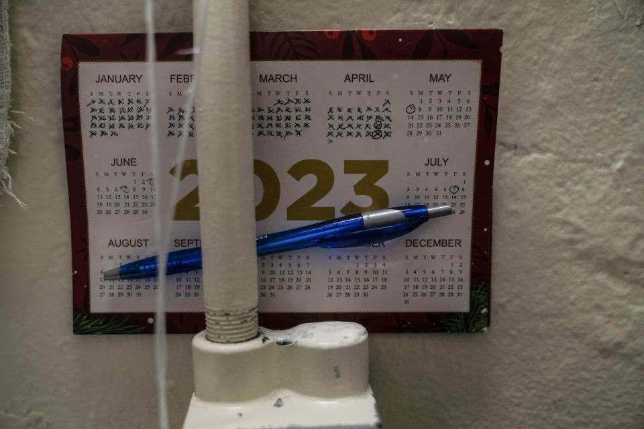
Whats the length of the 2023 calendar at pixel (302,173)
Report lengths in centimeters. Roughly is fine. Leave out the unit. 18
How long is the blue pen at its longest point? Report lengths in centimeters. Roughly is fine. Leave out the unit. 14
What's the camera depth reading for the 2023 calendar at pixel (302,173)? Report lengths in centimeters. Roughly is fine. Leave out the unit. 21
